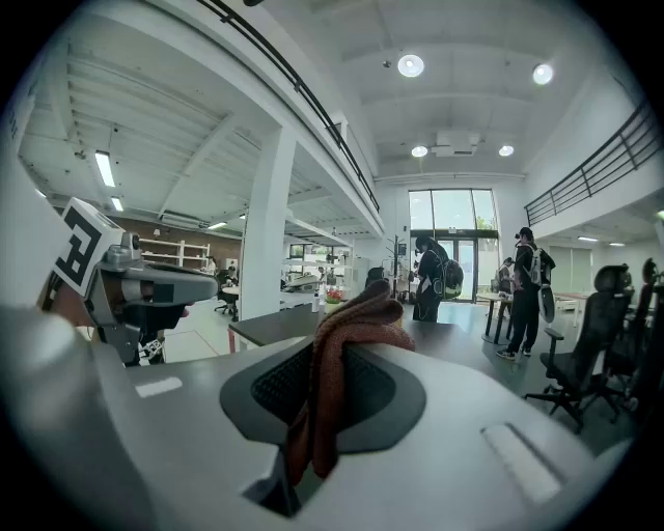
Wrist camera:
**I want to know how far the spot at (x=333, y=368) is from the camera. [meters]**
0.09 m

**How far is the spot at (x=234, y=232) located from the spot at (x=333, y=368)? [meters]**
6.15 m

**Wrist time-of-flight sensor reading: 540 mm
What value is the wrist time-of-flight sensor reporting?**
The wrist time-of-flight sensor reports 540 mm.

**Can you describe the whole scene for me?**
This is a wide fisheye view of a bright, white, high-ceilinged workspace with railings along an upper level. A few people stand or sit around the room, some wearing backpacks, with desks, black office chairs and a tall glass entrance in the background. In the foreground is gripper hardware with a reddish-brown cloth, and another device with a black-and-white square marker is on the left.

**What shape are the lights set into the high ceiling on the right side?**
They are round.

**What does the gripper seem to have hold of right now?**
A reddish-brown cloth.

